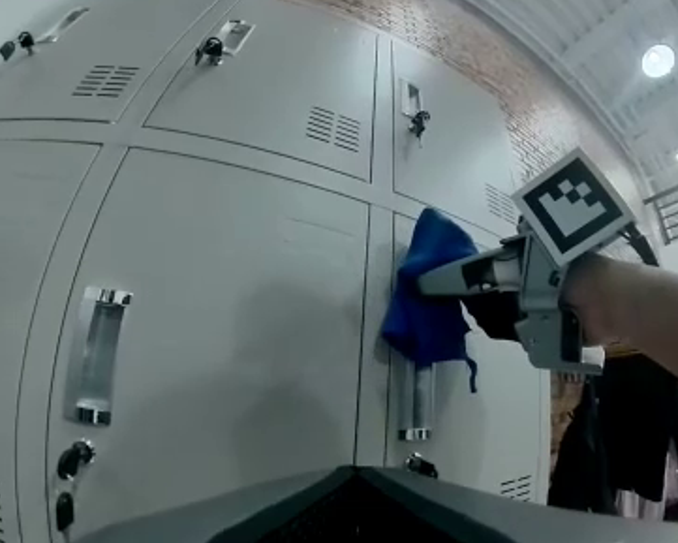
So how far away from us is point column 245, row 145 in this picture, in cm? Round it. Approx. 30 centimeters.
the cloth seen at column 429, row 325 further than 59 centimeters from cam No.
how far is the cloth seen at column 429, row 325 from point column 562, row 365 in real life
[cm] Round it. Approx. 12 centimeters.
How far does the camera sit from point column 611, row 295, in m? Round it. Approx. 0.15 meters.
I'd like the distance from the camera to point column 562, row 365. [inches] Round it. Approx. 7 inches.
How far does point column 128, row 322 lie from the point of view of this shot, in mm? Approx. 199 millimeters.
